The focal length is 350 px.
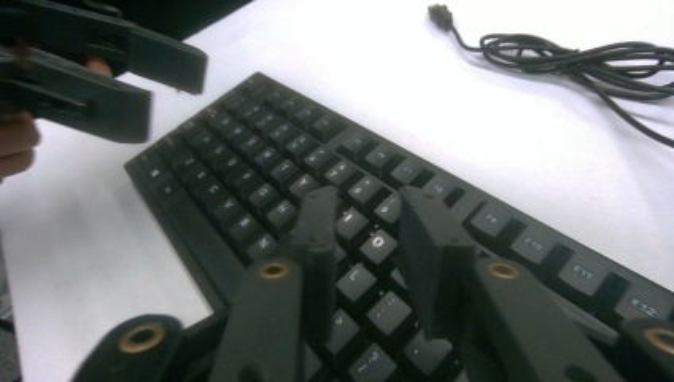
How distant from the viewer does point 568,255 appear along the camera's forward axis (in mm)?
133

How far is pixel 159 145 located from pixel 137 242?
0.238ft

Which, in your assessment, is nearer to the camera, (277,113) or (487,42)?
(277,113)

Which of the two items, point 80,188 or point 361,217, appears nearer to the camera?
point 361,217

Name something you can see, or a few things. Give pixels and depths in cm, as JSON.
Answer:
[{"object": "keys", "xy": [271, 159], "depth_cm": 20.9}]

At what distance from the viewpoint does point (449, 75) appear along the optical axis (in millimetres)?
259

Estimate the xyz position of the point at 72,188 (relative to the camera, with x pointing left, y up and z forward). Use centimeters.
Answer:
(21.0, 0.2, 27.2)

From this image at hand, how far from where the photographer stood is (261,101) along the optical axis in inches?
10.17

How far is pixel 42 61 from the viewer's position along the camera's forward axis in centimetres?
12.7

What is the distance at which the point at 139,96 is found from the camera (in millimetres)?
115

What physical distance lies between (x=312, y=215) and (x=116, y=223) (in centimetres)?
20.6

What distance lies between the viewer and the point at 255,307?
59 mm

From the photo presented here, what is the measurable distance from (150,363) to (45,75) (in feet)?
0.426

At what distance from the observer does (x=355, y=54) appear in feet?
1.009

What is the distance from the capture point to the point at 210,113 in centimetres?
25.8

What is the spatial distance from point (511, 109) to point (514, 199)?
0.244 feet

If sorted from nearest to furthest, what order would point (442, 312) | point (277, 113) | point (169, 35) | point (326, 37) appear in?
point (442, 312) → point (277, 113) → point (326, 37) → point (169, 35)

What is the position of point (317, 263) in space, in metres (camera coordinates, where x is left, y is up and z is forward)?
(0.004, -0.015, 0.073)
